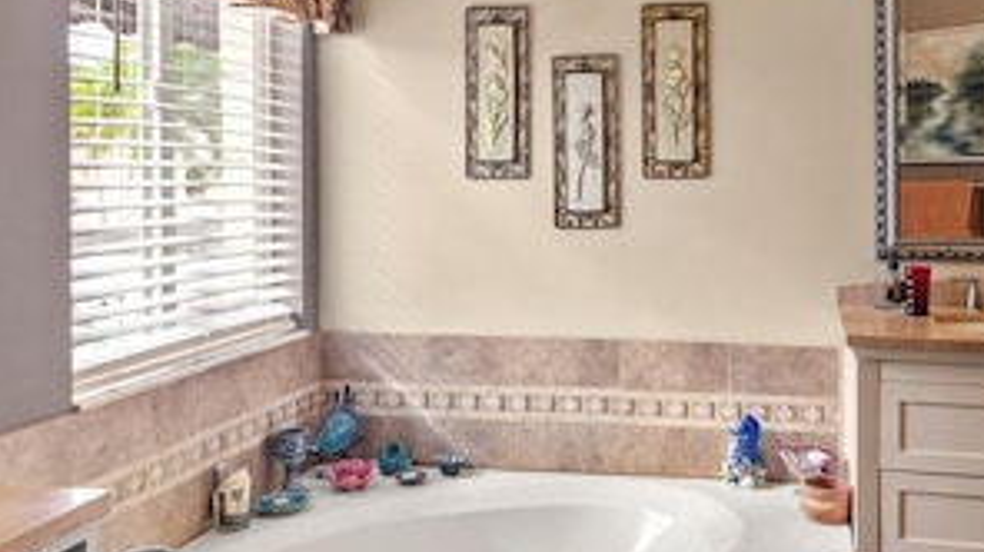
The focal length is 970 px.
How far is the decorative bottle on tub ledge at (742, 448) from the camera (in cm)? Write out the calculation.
Opposite edges: (744, 410), (744, 486)
True size ~ 21.5 cm
Size in pixels = 486 - 410 = 76 px
Distance = focal length * true size / size in pixels = 970 * 21.5 / 76 = 274.4 cm
